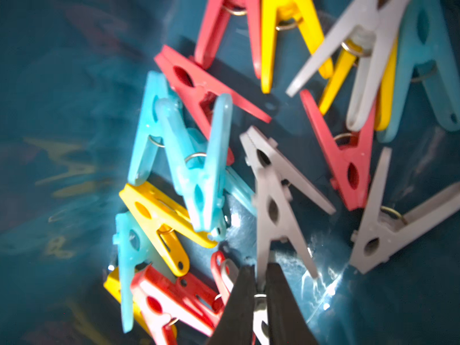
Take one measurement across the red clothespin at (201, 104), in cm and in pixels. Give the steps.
True size ~ 1.9 cm
Edge pixels: (192, 117), (218, 80)
Apparent size = sqrt((218 - 192)**2 + (117 - 80)**2) = 45 px
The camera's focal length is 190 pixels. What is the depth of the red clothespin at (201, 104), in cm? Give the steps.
Depth = focal length * true size / apparent size = 190 * 1.9 / 45 = 8.0 cm
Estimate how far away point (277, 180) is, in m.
0.081
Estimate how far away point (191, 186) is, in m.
0.083
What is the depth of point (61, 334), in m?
0.100
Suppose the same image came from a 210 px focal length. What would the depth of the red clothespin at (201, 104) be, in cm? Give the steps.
Depth = focal length * true size / apparent size = 210 * 1.9 / 45 = 8.9 cm
